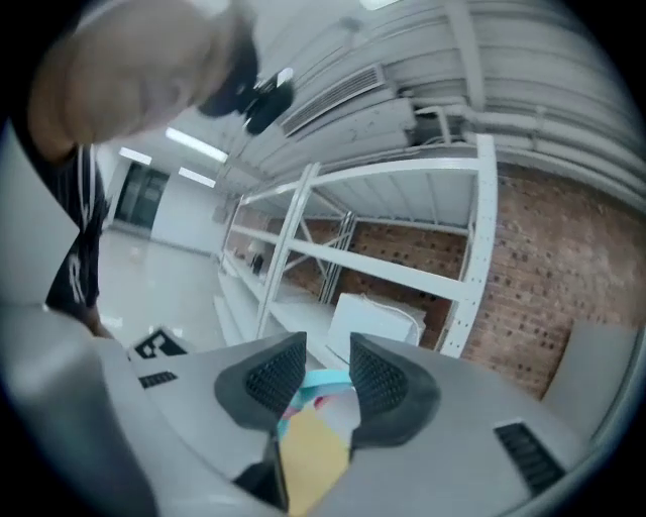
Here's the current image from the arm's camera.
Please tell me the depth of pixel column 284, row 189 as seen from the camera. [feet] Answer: About 4.0 feet
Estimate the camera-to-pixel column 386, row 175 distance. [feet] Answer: About 2.0 feet
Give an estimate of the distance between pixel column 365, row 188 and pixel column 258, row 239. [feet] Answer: About 4.9 feet
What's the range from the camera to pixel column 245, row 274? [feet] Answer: About 4.8 feet
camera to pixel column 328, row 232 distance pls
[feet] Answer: About 5.7 feet
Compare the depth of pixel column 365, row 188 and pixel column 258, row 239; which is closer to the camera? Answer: Pixel column 365, row 188
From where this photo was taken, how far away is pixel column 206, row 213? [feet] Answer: About 17.0 feet
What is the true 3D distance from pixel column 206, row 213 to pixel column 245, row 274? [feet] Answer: About 19.3 feet
